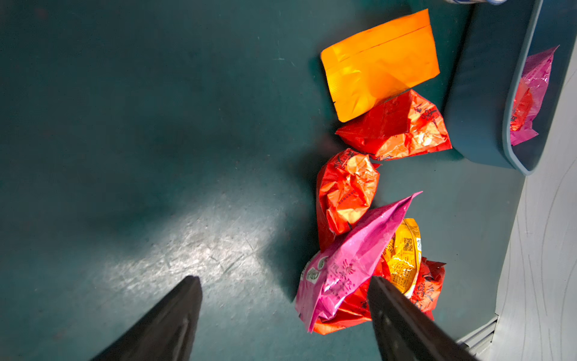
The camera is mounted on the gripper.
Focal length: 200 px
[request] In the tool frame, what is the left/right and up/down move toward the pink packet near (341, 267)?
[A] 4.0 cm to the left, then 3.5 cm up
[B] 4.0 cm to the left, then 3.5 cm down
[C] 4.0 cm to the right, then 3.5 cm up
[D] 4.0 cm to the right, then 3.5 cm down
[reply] D
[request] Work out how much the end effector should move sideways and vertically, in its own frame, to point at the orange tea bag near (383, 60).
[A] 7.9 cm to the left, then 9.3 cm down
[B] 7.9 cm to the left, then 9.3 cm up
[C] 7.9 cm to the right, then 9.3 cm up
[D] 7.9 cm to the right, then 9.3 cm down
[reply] C
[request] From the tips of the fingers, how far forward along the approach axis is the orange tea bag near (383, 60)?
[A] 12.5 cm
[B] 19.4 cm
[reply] A
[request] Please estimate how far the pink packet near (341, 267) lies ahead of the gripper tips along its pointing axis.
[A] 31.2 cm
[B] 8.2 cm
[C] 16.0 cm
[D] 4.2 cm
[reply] D
